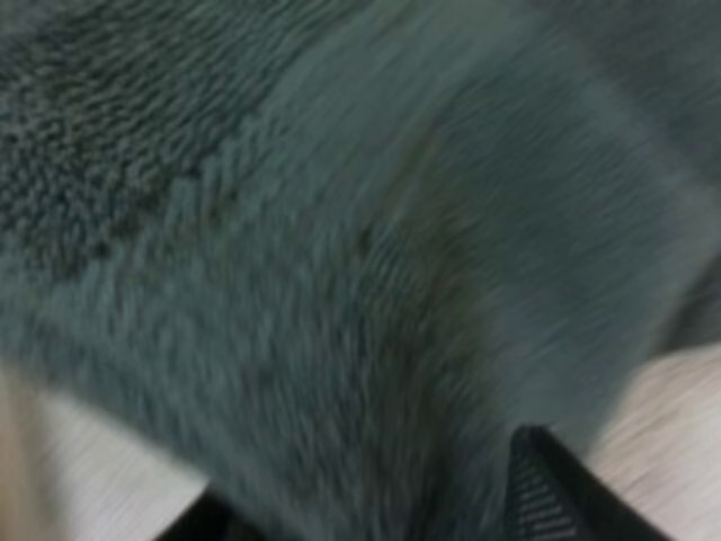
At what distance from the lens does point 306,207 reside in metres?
0.111

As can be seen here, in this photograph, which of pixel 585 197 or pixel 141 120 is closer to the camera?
pixel 141 120

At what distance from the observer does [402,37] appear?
0.116 m

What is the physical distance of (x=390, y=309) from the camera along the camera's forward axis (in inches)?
4.62

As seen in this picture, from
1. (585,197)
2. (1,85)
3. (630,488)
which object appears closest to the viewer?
(1,85)

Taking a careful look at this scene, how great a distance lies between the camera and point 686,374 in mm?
218

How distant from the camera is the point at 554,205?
0.434 ft

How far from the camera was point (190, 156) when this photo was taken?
0.107 meters

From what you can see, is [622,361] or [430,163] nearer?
[430,163]

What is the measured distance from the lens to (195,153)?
10.8cm

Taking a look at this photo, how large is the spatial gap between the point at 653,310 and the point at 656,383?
7.9 cm

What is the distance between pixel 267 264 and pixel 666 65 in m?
0.084

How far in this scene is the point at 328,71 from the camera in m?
0.113

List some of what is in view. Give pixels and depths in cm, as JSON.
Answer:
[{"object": "towel", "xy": [339, 283], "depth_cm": 11.3}]

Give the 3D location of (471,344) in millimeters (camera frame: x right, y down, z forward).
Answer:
(18, 12, 129)

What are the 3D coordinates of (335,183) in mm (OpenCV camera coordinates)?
(-7, -16, 113)

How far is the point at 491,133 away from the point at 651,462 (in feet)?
0.513

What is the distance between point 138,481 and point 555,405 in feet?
0.459
